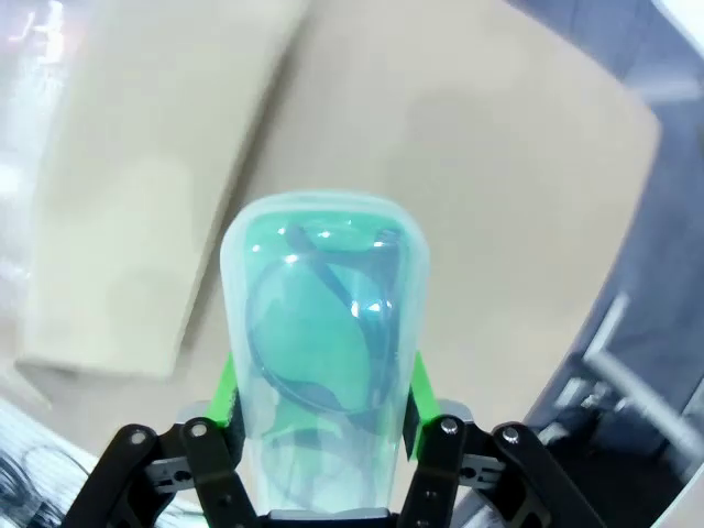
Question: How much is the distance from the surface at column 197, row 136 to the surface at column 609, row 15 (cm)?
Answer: 141.3

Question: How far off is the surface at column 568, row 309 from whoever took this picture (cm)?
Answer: 33.6

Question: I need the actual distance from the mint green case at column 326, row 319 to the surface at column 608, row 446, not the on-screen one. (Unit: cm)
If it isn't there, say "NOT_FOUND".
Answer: 181.1

